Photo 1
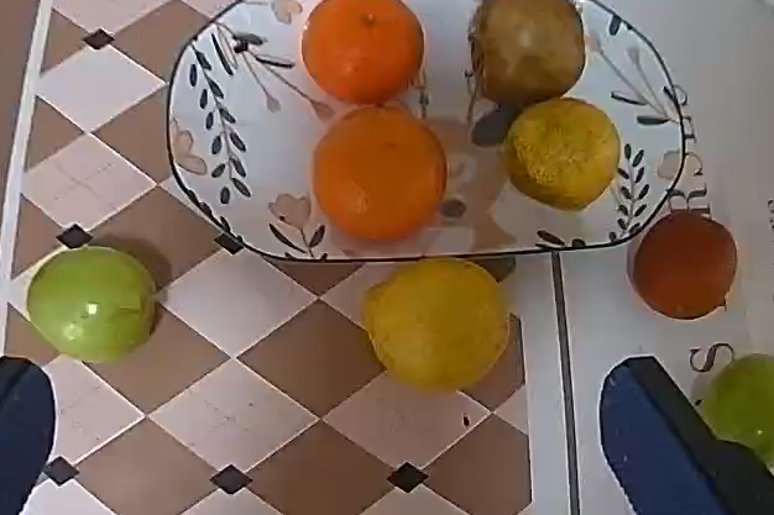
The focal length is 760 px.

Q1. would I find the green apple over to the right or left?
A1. left

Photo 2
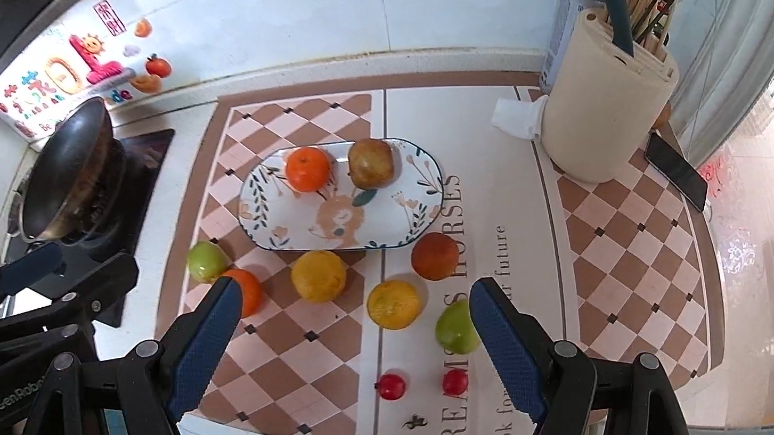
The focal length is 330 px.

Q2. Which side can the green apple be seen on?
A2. left

